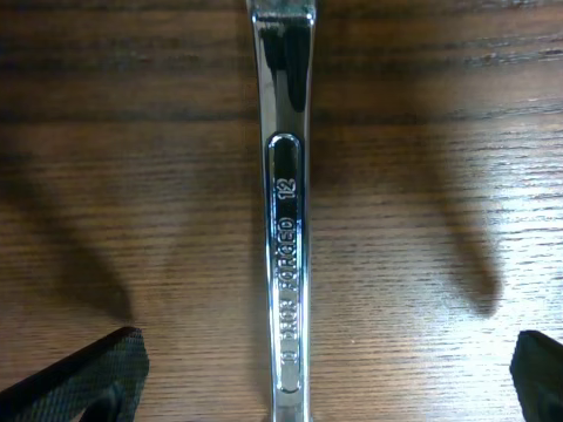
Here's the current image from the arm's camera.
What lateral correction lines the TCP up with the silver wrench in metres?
0.008m to the left
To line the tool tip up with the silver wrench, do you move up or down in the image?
up
